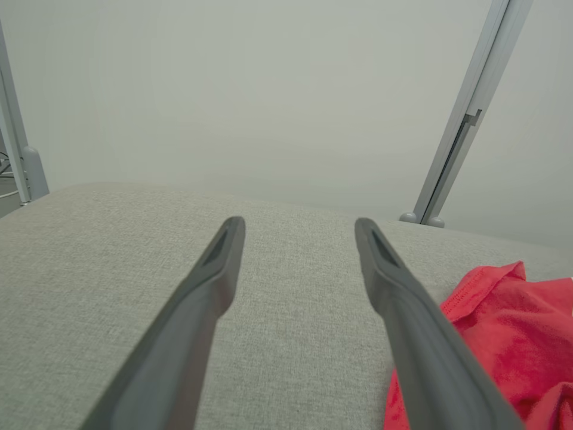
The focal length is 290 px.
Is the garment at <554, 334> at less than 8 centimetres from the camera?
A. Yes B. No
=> B.
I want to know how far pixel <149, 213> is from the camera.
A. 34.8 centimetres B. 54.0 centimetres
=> A.
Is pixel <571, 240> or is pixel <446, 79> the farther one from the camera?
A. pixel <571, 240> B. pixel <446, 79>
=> A.
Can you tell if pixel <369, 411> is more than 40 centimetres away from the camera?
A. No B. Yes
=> A.
